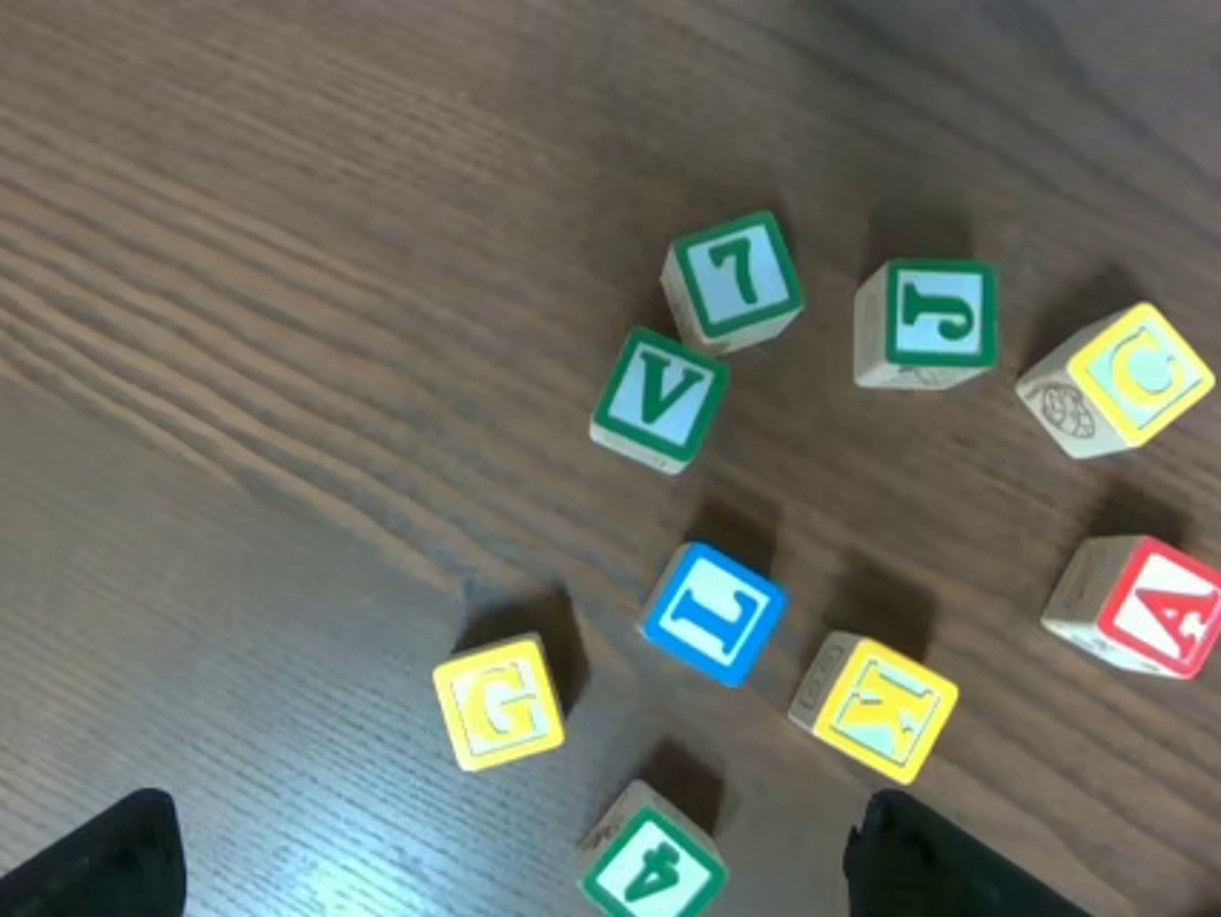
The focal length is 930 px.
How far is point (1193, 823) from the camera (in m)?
0.27
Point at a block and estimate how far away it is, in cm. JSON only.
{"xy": [1122, 376], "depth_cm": 25.0}
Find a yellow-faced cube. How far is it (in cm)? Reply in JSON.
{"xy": [497, 700], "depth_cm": 25.5}
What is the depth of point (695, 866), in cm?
25.0
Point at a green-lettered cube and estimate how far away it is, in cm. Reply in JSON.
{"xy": [663, 396], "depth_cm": 25.7}
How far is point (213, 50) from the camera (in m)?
0.30
